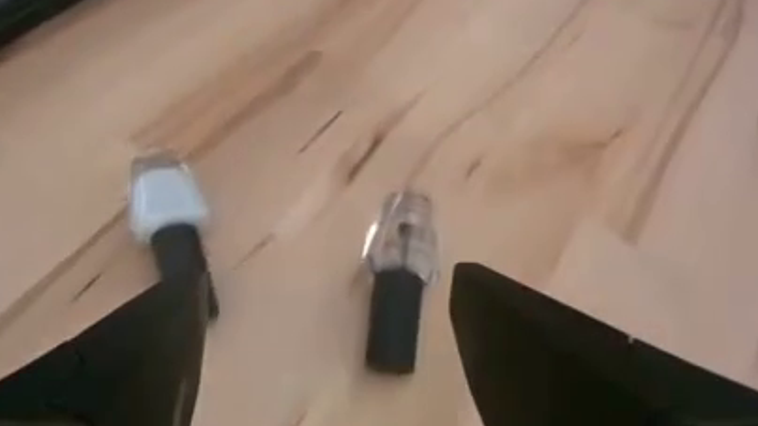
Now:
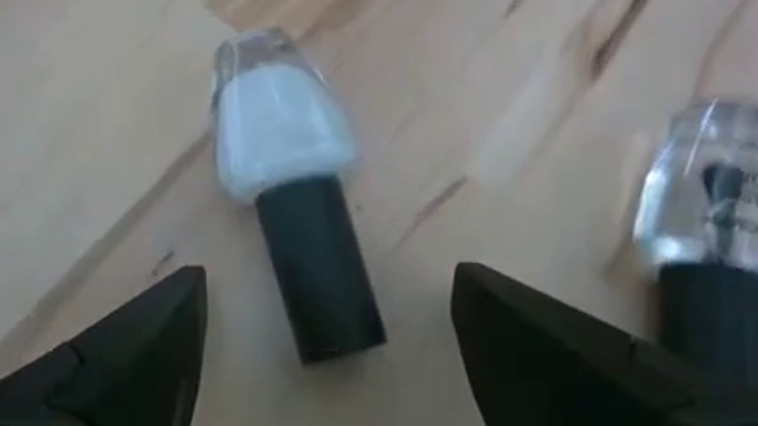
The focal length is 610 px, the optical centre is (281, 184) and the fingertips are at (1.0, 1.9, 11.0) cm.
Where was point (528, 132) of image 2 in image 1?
[309, 211]
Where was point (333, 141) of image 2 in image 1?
[195, 206]
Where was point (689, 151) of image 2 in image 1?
[390, 215]
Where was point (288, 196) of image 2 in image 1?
[167, 235]
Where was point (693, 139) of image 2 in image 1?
[393, 211]
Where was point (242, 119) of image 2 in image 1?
[144, 195]
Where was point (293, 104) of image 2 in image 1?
[175, 187]
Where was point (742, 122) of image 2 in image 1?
[416, 203]
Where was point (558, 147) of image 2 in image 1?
[326, 218]
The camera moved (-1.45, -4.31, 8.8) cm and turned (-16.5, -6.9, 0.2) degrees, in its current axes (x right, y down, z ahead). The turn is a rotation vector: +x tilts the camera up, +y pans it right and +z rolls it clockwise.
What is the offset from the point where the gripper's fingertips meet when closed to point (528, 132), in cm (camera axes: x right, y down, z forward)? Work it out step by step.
In image 1: (309, 211)
Lens distortion: small
Corrected for the turn = (309, 211) rotated by (16.5, 6.9, -0.2) degrees = (386, 31)
Disparity in x = 386 - 528 = -142 px
Pixels from centre = 386 - 281 = 105 px
Depth = (focal length * move right - pixels from centre * move ahead) / disparity = (610 * (-1.45) - 105 * 8.8) / (-142) = (-884.5 - 924) / (-142) = -1808.5 / (-142) = 12.7 cm
Right of the camera = (x - centre x) * depth / focal length = (528 - 281) * 12.7 / 610 = 5.1 cm
Down from the camera = (y - centre y) * depth / focal length = (132 - 184) * 12.7 / 610 = -1.1 cm
Offset = (right, down, depth) - fingertips = (5.1, -1.1, 12.7) - (1.0, 1.9, 11.0) = (4.1, -3.0, 1.7) cm
Between the fingers? no
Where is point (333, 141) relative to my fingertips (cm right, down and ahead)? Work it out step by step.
In image 1: (195, 206)
Lens distortion: small
Corrected for the turn = (195, 206) rotated by (16.5, 6.9, -0.2) degrees = (268, 28)
Disparity in y = 28 - 141 = -113 px
Pixels from centre = 28 - 184 = -156 px
Depth = (focal length * move down - pixels from centre * move ahead) / disparity = (610 * (-4.31) - (-156) * 8.8) / (-113) = (-2629.1 - (-1372.8)) / (-113) = -1256.3 / (-113) = 11.1 cm
Right of the camera = (x - centre x) * depth / focal length = (333 - 281) * 11.1 / 610 = 0.9 cm
Down from the camera = (y - centre y) * depth / focal length = (141 - 184) * 11.1 / 610 = -0.8 cm
Offset = (right, down, depth) - fingertips = (0.9, -0.8, 11.1) - (1.0, 1.9, 11.0) = (-0.1, -2.7, 0.1) cm
Between the fingers? no
